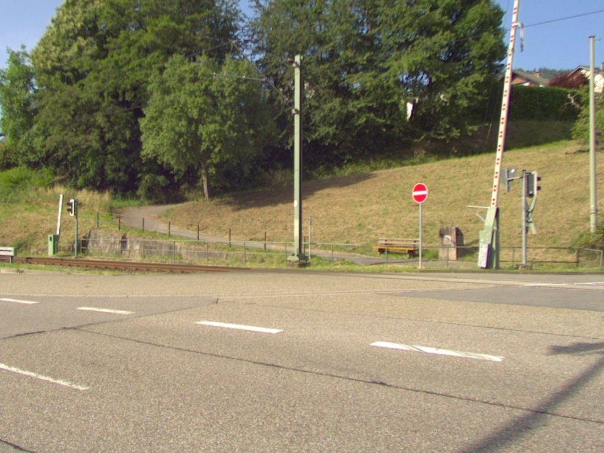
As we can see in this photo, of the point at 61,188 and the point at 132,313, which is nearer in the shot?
the point at 132,313

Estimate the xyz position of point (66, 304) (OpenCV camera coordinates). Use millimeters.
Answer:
(-4852, 1575, 11999)

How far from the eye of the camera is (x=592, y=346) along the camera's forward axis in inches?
309

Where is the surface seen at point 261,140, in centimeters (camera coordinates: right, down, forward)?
(-242, -491, 3588)

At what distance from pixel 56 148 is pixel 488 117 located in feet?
111

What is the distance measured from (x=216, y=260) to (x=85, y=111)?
21.3m

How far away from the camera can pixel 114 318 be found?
9752 mm

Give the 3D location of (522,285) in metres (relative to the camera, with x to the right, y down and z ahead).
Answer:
(4.86, 1.30, 14.92)

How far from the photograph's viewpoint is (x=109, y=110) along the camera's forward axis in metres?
44.9

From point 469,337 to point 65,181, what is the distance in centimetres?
4441

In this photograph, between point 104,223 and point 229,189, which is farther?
point 229,189

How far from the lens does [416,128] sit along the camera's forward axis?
4465 cm

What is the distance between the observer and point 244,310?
1096 centimetres

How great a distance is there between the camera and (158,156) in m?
39.9

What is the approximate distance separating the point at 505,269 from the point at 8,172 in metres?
45.5

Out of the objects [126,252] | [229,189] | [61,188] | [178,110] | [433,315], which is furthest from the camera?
[61,188]

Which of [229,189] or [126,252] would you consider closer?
[126,252]

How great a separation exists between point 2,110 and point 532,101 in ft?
140

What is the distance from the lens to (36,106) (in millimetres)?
40980

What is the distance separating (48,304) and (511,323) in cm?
852

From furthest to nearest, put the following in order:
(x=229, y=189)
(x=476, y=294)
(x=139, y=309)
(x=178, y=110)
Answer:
1. (x=229, y=189)
2. (x=178, y=110)
3. (x=476, y=294)
4. (x=139, y=309)

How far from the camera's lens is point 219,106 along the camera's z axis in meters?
34.6

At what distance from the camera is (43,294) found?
13488 millimetres
